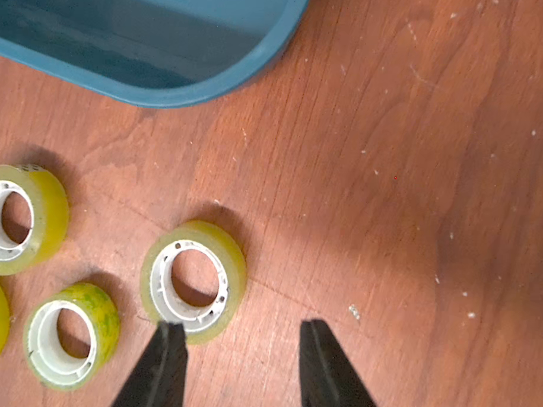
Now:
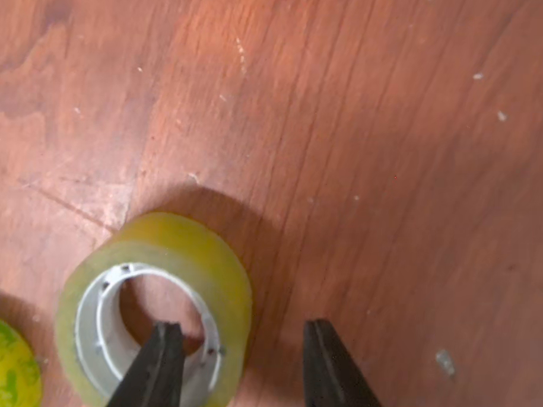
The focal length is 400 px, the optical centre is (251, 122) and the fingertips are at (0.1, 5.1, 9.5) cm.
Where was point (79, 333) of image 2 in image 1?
[151, 285]
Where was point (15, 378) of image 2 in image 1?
[108, 319]
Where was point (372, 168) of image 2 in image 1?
[312, 198]
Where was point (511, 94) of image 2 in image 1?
[380, 161]
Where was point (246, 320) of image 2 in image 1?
[242, 280]
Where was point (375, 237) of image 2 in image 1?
[314, 237]
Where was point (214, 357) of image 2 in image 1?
[222, 300]
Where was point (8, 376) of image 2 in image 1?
[105, 316]
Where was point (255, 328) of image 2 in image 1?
[247, 285]
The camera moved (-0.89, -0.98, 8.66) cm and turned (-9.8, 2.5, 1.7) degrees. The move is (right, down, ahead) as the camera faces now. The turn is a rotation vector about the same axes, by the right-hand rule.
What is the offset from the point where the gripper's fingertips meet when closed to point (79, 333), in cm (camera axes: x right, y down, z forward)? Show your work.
Match in image 1: (151, 285)
Lens distortion: small
Corrected for the turn = (151, 285) rotated by (9.8, -2.5, -1.7) degrees = (142, 214)
Parallax in y = 214 − 333 = -119 px
Pixels from centre = 214 − 122 = 92 px
Depth = (focal length × move down − pixels from centre × move ahead) / parallax = (400 × (-0.98) − 92 × 8.66) / (-119) = (-392 − 796.72) / (-119) = -1188.72 / (-119) = 10.0 cm
Right of the camera ≈ -4.3 cm
Down from the camera ≈ 4.9 cm
From the fingertips = (right, down, depth) − fingertips = (-4.3, 4.9, 10.0) − (0.1, 5.1, 9.5) = (-4.4, -0.2, 0.5) cm
Between the fingers? maybe
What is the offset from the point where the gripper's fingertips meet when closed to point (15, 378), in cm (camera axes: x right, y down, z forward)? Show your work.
Match in image 1: (108, 319)
Lens distortion: small
Corrected for the turn = (108, 319) rotated by (9.8, -2.5, -1.7) degrees = (103, 246)
Parallax in y = 246 − 378 = -132 px
Pixels from centre = 246 − 122 = 124 px
Depth = (focal length × move down − pixels from centre × move ahead) / parallax = (400 × (-0.98) − 124 × 8.66) / (-132) = (-392 − 1073.84) / (-132) = -1465.84 / (-132) = 11.1 cm
Right of the camera ≈ -6.6 cm
Down from the camera ≈ 6.7 cm
From the fingertips = (right, down, depth) − fingertips = (-6.6, 6.7, 11.1) − (0.1, 5.1, 9.5) = (-6.7, 1.6, 1.6) cm
Between the fingers? no
